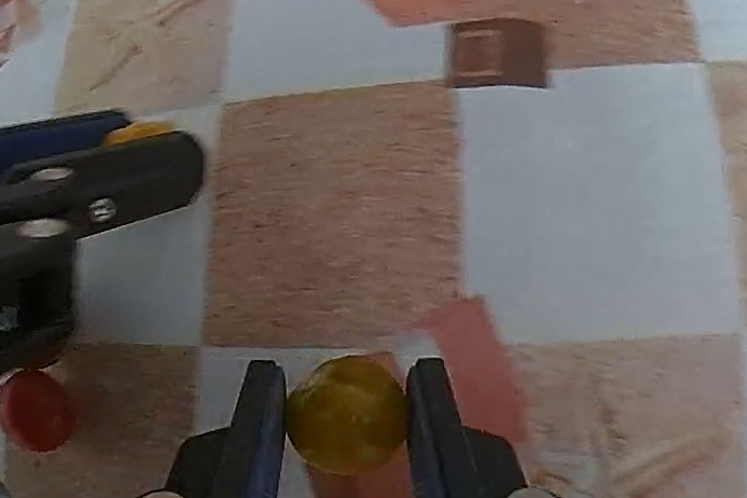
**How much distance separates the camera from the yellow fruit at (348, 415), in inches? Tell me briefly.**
About 4.4 in.

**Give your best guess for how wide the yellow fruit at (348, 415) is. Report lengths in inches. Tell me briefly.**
It measures about 0.9 in.

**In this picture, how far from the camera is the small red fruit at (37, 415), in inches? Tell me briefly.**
Depth: 5.9 in.

